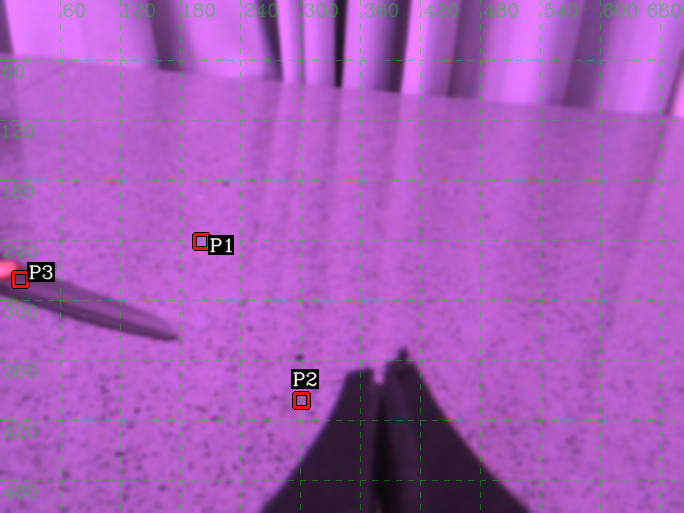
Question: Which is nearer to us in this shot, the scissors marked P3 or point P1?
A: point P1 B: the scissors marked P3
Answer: B

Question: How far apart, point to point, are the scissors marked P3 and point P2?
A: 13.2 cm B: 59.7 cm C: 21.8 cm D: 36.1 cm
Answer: A

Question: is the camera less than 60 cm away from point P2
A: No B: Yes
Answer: B

